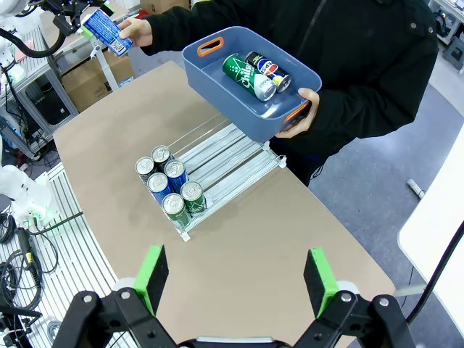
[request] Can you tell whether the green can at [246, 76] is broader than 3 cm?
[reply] Yes
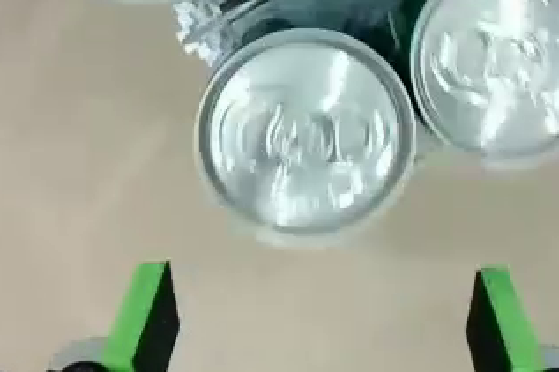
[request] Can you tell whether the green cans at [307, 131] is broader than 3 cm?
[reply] Yes
